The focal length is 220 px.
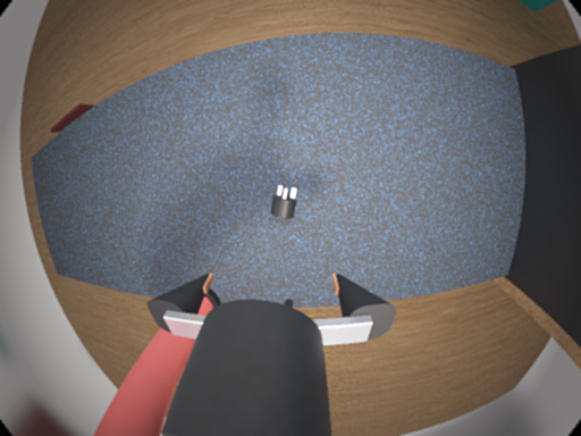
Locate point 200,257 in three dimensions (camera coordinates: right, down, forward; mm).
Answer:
(-180, 78, 409)

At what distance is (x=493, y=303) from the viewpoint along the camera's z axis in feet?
4.372

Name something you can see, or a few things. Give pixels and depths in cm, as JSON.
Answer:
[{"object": "charger", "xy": [284, 203], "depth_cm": 33.0}]

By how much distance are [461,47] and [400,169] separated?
1.573 meters

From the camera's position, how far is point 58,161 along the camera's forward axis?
0.393m

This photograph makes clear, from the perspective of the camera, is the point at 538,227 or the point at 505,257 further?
the point at 505,257

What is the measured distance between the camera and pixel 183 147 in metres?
0.353

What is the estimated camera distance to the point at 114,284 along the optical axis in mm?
476

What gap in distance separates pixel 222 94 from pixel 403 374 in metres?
2.555

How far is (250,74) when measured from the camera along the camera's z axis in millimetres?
309

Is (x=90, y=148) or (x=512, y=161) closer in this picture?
(x=512, y=161)

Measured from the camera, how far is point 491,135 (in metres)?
0.283

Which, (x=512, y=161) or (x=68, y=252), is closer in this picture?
(x=512, y=161)

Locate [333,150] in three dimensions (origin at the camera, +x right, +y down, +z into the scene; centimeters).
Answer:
(6.7, -10.7, 33.2)

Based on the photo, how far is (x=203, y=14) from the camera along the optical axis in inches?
37.98

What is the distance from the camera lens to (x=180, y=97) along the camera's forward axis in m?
0.327

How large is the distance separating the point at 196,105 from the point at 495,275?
75.0 cm

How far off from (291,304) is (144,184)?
1.256 feet
